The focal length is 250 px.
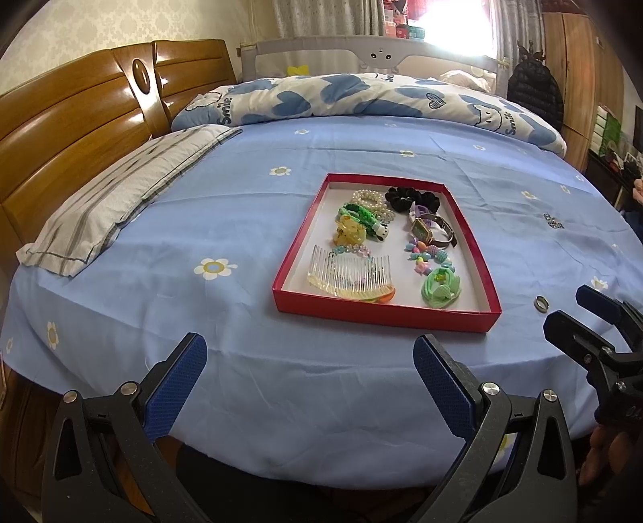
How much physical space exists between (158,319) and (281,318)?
136mm

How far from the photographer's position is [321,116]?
879mm

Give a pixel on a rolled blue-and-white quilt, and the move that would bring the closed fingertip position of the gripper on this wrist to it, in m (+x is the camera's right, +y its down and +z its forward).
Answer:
(361, 100), offset (0.207, -0.685, 0.683)

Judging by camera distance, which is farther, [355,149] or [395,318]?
[355,149]

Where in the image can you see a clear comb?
[348, 277]

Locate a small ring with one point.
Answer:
(541, 303)

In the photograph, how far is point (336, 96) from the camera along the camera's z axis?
82.3 cm

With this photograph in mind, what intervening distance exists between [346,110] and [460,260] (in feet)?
2.784

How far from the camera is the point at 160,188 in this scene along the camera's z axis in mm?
494

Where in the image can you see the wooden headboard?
[80,117]

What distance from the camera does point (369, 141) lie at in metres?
0.615

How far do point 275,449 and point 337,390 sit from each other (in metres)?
0.069

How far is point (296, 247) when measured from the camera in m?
0.272

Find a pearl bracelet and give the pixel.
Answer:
[368, 198]

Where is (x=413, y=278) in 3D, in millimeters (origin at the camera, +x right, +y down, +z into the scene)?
(113, 15, 253)

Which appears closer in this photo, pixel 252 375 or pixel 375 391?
pixel 375 391

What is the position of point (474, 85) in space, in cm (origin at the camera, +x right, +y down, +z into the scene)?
(116.4, -126.7, 110.1)

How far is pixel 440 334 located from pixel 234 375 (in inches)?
7.20

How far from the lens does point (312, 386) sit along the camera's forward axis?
0.572 feet

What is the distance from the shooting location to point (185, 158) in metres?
0.588

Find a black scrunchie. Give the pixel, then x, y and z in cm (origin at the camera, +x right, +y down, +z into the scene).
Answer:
(409,197), at (15.6, -10.5, 35.6)

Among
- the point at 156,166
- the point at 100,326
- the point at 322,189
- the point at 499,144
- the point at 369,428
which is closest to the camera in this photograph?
the point at 369,428

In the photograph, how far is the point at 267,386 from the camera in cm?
17.9
